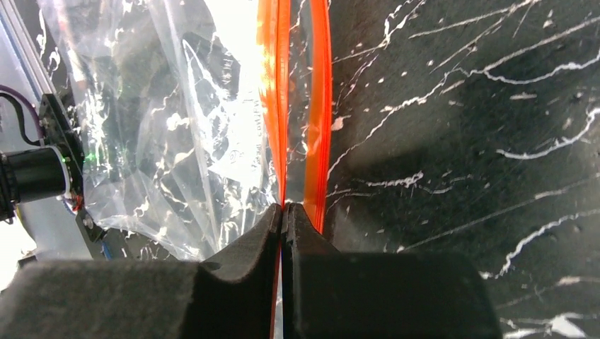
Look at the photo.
How far are the point at [245, 121] and the point at [568, 44] from each other?
a. 252 millimeters b. 152 millimeters
b.
closer to camera: the point at [245, 121] or the point at [281, 20]?
a. the point at [245, 121] b. the point at [281, 20]
b.
Find the distance between the point at [446, 123] and the point at [386, 17].
a. 52 millimeters b. 103 millimeters c. 203 millimeters
a.
the depth at the point at [568, 44]?
a. 59 millimeters b. 277 millimeters c. 166 millimeters d. 99 millimeters
d.
I'm wondering how far the point at [281, 20] is from the point at [528, 181].
a. 130 millimeters b. 259 millimeters c. 183 millimeters d. 92 millimeters
a.
What's the depth of the point at [528, 181] in this frame?
a. 113 millimeters b. 234 millimeters
a.
Distance from camera: which is greater, the point at [58, 180] or the point at [386, 17]?
a. the point at [58, 180] b. the point at [386, 17]
a.
